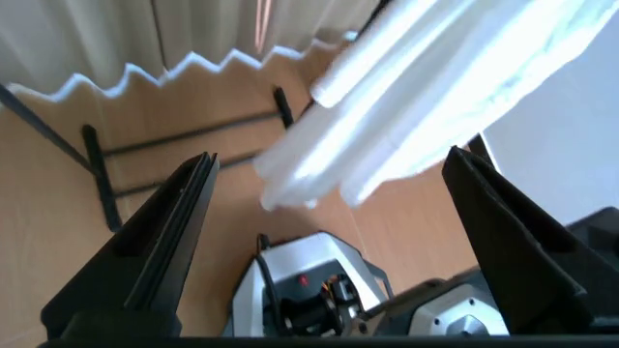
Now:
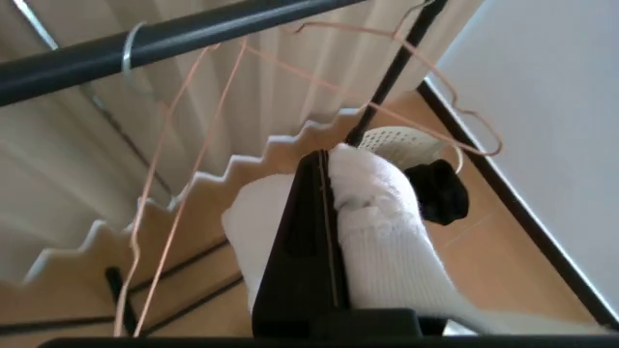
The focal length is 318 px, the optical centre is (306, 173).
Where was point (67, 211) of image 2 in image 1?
[51, 42]
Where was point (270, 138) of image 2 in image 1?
[273, 42]
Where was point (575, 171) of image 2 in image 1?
[545, 135]
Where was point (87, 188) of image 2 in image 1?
[83, 16]
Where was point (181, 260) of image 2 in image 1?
[162, 136]
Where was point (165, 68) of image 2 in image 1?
out of view
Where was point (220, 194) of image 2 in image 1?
[212, 83]
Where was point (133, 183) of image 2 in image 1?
[131, 33]
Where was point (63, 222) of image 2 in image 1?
[43, 56]
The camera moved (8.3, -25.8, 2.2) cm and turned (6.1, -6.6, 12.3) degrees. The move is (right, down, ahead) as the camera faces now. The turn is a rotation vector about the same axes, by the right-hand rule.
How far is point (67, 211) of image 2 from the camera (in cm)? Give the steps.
Same point in image 1: (51, 42)
Lens distortion: small
With the camera's turn undone = (51, 42) rotated by (-6.1, 6.6, -12.3) degrees = (96, 135)
Shift in y = 135 - 211 = -76 px
Pixels from centre = 135 - 173 = -38 px
Depth = (focal length × move down - pixels from centre × move ahead) / shift = (318 × (-25.8) - (-38) × 2.2) / (-76) = (-8204.4 - (-83.6)) / (-76) = -8120.8 / (-76) = 106.9 cm
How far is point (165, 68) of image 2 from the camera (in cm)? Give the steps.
Same point in image 1: out of view, so can't triangulate
Depth by eye ≈ 75.4 cm
